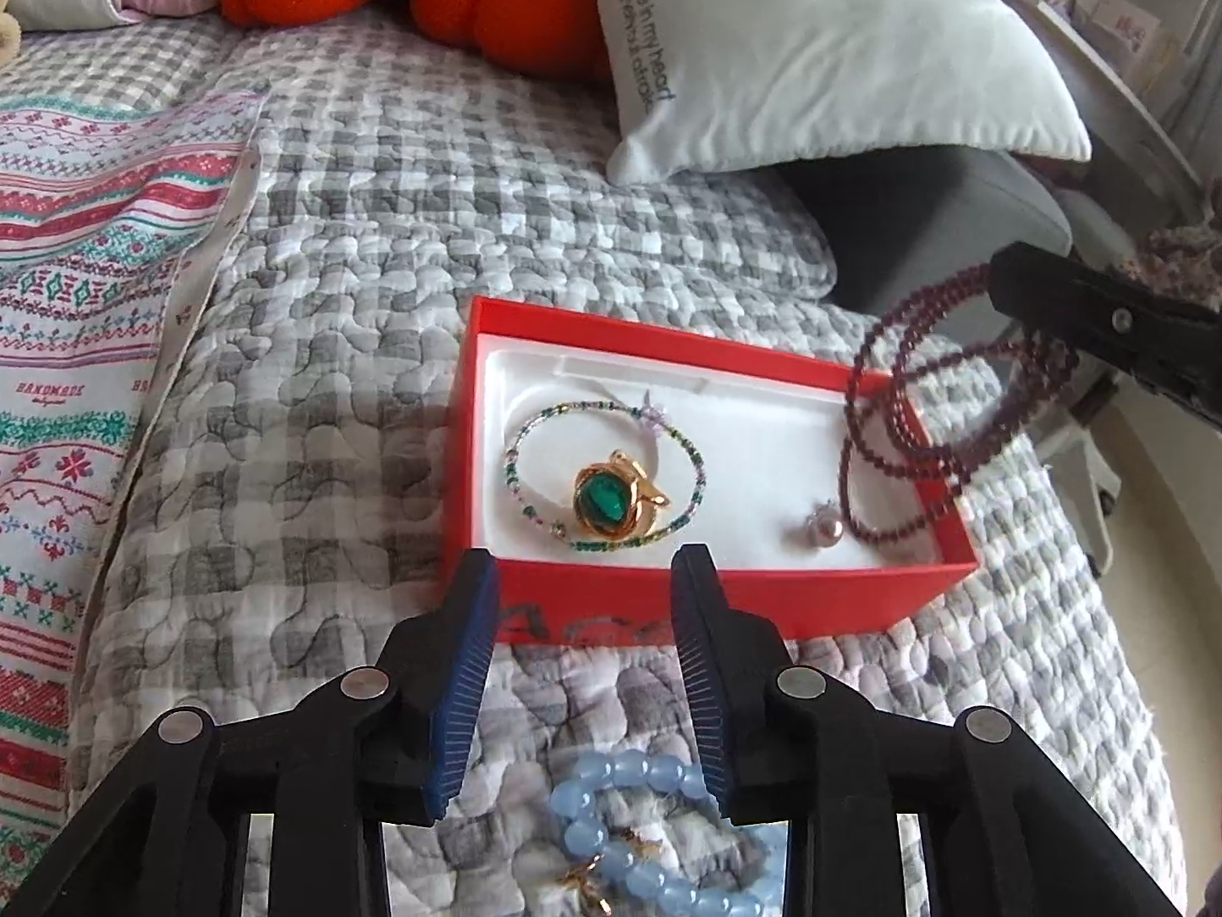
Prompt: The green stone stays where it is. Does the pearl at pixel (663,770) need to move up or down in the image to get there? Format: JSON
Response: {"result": "up"}

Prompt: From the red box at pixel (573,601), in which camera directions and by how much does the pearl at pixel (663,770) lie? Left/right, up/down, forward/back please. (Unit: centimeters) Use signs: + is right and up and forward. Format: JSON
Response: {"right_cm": 2.6, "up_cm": -5.9, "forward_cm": 0.6}

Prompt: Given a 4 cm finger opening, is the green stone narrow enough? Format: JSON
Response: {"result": true}

